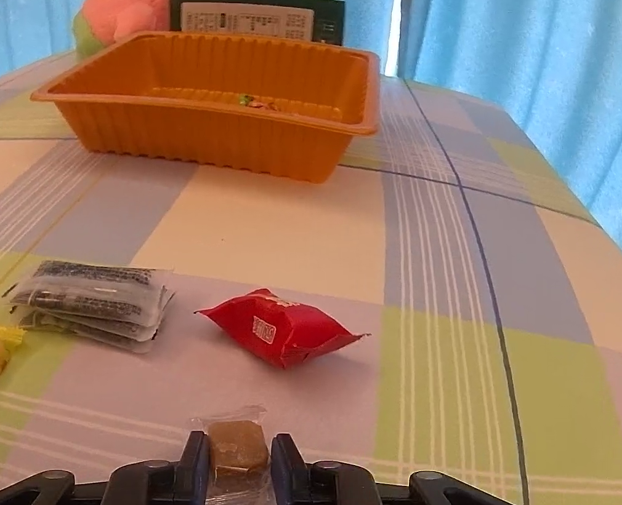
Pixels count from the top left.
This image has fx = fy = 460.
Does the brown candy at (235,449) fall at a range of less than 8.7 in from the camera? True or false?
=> True
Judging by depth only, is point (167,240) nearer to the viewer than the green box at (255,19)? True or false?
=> True
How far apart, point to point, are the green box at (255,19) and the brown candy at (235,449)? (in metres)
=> 0.488 m
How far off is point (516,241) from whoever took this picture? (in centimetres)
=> 33.7 cm
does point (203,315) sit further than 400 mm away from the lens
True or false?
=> False
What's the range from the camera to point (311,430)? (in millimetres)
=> 180 mm
